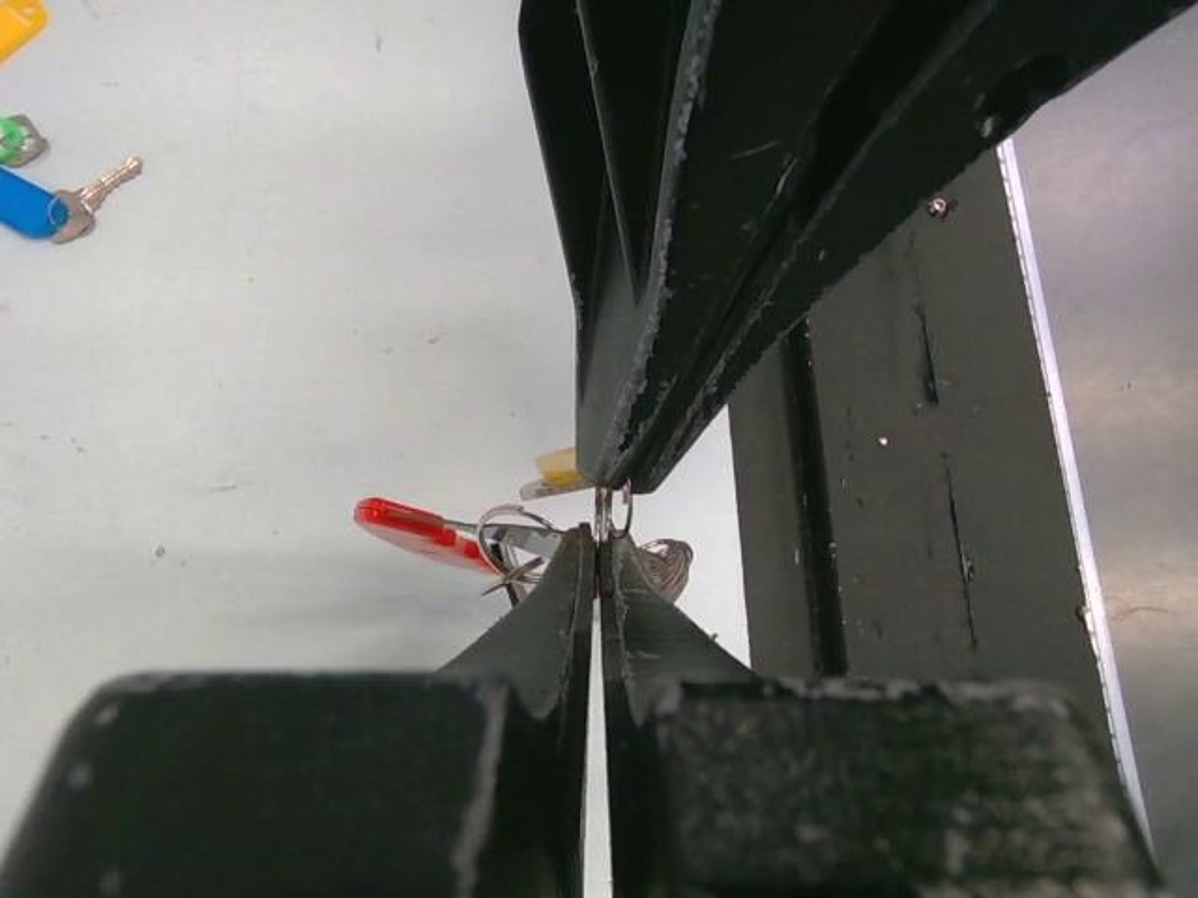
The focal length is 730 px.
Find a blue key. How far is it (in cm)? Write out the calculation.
Pixel: (34, 214)
Edge pixels: (16, 229), (37, 187)
Span in pixels = √((37 - 16)² + (229 - 187)²) = 47 px
True span ≈ 2.1 cm
Distance = focal length × true span / span in pixels = 730 × 2.1 / 47 = 32.6 cm
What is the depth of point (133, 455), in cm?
31.1
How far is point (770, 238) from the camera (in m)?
0.085
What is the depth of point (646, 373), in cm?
9.9
